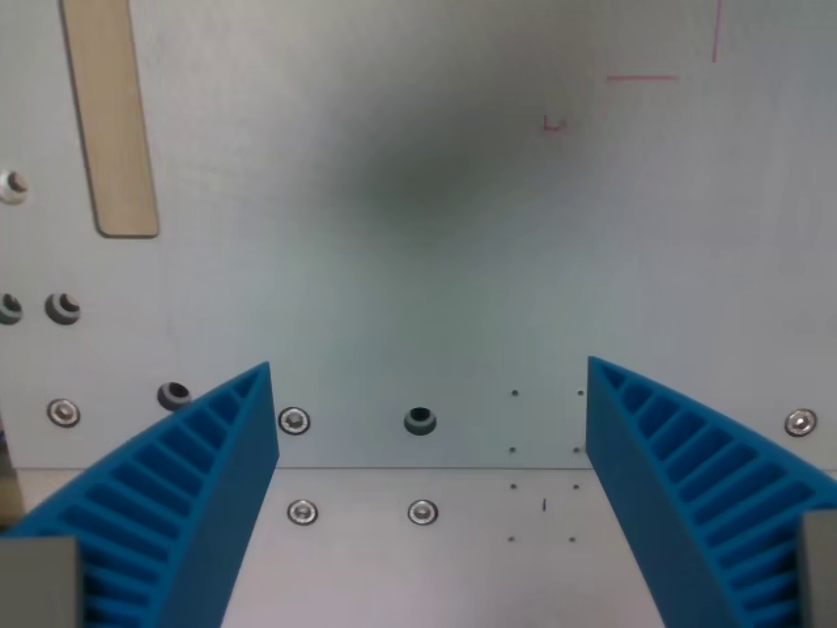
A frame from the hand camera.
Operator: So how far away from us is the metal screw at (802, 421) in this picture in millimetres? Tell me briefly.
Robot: Approximately 447 mm.
